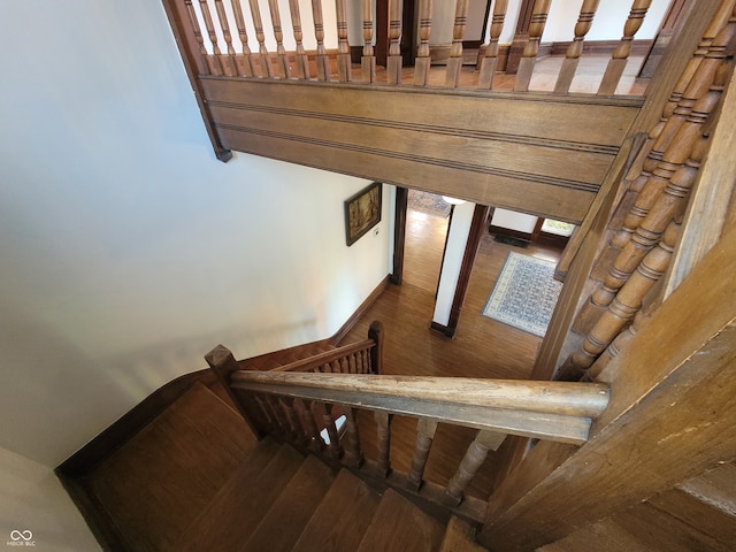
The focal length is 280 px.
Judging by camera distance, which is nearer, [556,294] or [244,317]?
[244,317]

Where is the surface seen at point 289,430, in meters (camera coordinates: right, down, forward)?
(-0.41, 0.81, 1.49)

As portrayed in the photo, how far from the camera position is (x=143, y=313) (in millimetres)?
1598

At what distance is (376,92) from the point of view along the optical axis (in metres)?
1.01

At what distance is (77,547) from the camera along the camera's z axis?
116cm

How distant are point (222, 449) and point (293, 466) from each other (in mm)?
529

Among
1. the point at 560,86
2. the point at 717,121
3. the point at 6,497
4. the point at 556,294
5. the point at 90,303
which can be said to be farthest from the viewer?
the point at 556,294

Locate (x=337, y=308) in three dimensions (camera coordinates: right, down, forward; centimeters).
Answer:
(-38, 41, 355)

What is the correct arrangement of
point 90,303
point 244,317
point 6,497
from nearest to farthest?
1. point 6,497
2. point 90,303
3. point 244,317

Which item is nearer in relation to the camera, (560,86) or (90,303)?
(560,86)

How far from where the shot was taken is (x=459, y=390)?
55 cm

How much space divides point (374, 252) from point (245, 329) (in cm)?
210

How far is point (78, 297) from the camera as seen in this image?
4.36ft

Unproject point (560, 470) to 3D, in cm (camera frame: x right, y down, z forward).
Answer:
(35, 35, 51)

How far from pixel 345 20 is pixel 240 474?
2068mm

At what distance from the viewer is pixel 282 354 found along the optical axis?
8.71 feet

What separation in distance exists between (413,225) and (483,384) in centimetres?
540

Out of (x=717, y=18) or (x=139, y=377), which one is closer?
(x=717, y=18)

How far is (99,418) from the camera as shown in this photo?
1.60m

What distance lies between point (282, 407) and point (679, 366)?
1.32m

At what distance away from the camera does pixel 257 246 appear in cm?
214

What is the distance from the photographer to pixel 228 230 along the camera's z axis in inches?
74.5

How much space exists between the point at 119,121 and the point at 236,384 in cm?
130
